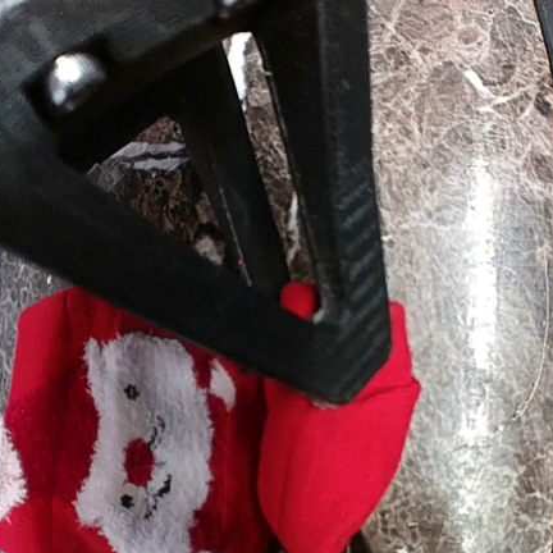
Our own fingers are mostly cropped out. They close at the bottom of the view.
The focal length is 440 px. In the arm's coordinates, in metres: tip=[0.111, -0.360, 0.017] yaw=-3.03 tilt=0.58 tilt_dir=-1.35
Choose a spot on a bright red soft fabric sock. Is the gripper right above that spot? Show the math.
Bright red soft fabric sock: pixel (332, 460)
Where the gripper would land: (317, 538)
Offset right in the image ≈ 0.005 m
Offset up in the image ≈ 0.023 m
Image right, in the arm's axes = (cos(yaw), sin(yaw)) = (cos(-3.03), sin(-3.03)) = (-0.994, -0.111)
Image up, in the arm's axes = (-sin(yaw), cos(yaw)) = (0.111, -0.994)
Move = offset right × image right + offset up × image up = 0.005 × (-0.994, -0.111) + 0.023 × (0.111, -0.994) = (-0.002, -0.023) m
New position = tip + move = (0.111, -0.360) + (-0.002, -0.023) = (0.109, -0.383) m
Distance to move = √((-0.002)² + (-0.023)²) = 0.023 m
Lined up (within 0.02 m)? 0.023 ≥ 0.02, so no
